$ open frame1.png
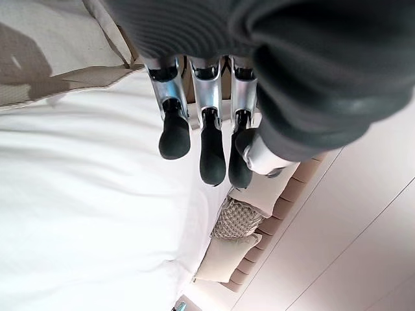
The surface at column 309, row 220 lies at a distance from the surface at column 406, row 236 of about 20.6 in.
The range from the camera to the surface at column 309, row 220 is 49.2 in.
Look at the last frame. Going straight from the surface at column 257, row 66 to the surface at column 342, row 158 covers 50.1 in.
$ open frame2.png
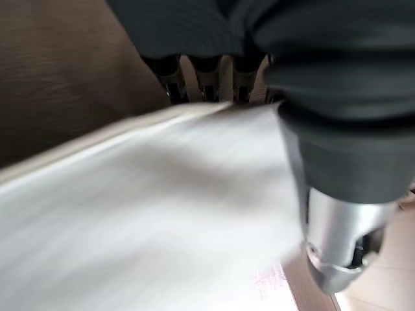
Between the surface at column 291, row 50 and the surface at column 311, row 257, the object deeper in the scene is the surface at column 311, row 257.
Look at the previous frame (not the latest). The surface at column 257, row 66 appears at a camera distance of 3.1 in.
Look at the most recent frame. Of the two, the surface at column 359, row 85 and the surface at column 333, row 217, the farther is the surface at column 333, row 217.
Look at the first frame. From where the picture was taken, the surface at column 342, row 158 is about 44.8 in away.
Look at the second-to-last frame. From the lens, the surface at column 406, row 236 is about 45.4 in away.
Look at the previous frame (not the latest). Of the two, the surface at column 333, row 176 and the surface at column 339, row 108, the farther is the surface at column 333, row 176.
